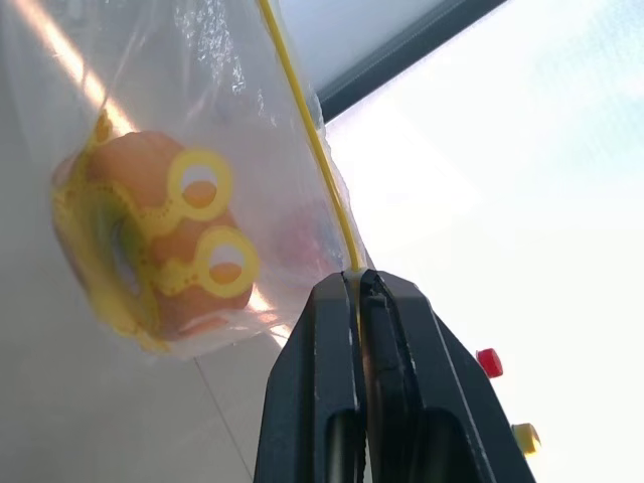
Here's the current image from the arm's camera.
Question: the depth at the point at x=457, y=77?
[A] 130.2 cm
[B] 47.0 cm
[C] 78.2 cm
Answer: C

Question: the depth at the point at x=534, y=98?
[A] 72.9 cm
[B] 37.6 cm
[C] 19.4 cm
[D] 10.0 cm
Answer: A

Question: the depth at the point at x=617, y=171?
[A] 285.5 cm
[B] 139.5 cm
[C] 33.3 cm
[D] 68.2 cm
Answer: D

Question: the depth at the point at x=637, y=140?
[A] 66.5 cm
[B] 17.1 cm
[C] 33.7 cm
Answer: A

Question: the depth at the point at x=314, y=294?
[A] 15.8 cm
[B] 8.0 cm
[C] 5.6 cm
[D] 11.2 cm
Answer: B

Question: the depth at the point at x=429, y=377?
[A] 0.9 cm
[B] 1.7 cm
[C] 3.3 cm
[D] 6.1 cm
Answer: D

Question: Say the depth of the point at x=362, y=286.
[A] 28.1 cm
[B] 8.6 cm
[C] 15.5 cm
[D] 50.7 cm
Answer: B

Question: how far is it the point at x=314, y=294 to the point at x=457, y=77
[A] 82.9 cm
[B] 48.2 cm
[C] 245.4 cm
[D] 142.6 cm
Answer: A

